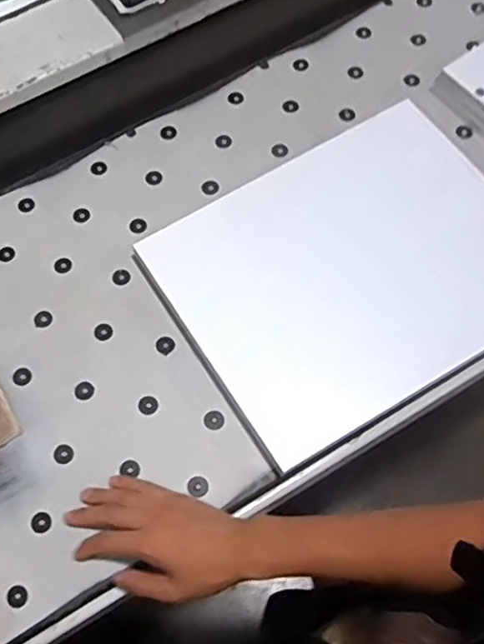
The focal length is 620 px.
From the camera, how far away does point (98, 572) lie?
55.6 cm

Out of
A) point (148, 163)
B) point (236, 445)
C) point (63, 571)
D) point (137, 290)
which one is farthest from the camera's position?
point (148, 163)

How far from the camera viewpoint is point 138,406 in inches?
24.88

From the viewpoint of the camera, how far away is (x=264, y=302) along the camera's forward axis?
706 mm

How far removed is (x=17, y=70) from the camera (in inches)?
26.17

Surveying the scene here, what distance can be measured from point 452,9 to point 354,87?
0.623 feet

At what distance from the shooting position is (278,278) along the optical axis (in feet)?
2.362

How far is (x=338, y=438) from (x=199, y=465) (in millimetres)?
143

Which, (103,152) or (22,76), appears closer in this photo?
(22,76)

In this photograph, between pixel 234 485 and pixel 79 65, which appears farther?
pixel 79 65

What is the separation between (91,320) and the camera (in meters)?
0.670

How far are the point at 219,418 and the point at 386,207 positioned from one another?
0.309 metres

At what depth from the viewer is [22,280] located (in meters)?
0.685

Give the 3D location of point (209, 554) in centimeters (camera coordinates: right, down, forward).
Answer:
(-3.0, 20.6, 52.4)

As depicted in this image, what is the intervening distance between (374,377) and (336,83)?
1.290 feet

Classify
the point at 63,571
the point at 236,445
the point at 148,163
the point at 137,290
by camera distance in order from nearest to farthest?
the point at 63,571 < the point at 236,445 < the point at 137,290 < the point at 148,163

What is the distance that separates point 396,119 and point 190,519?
0.509 meters

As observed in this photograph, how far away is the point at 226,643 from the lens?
53.49 inches

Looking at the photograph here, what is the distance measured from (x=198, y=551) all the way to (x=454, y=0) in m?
0.789

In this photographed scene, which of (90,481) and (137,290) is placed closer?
(90,481)

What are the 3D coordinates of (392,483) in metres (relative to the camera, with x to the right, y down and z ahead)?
(0.349, 0.390, 1.473)

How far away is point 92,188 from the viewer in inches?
29.21

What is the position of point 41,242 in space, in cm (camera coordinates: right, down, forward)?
(-23.7, -9.0, 70.8)
